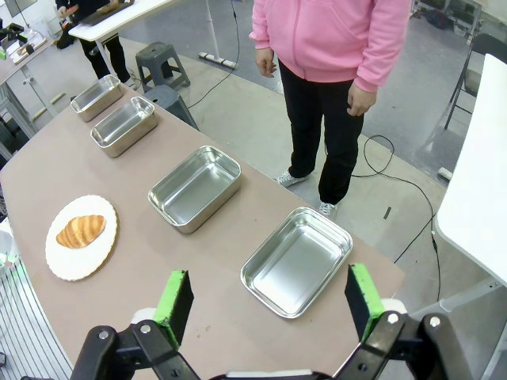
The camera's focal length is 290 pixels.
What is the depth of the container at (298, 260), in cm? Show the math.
Physical span ≈ 18.4 cm
Opposite edges: (263, 302), (330, 221)
Span in the image = √((330 - 263)² + (302 - 221)²) = 105 px
Distance from the camera = focal length × physical span / span in the image = 290 × 18.4 / 105 = 50.8 cm
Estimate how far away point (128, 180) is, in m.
0.667
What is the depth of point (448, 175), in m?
1.537
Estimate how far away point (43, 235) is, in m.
0.609
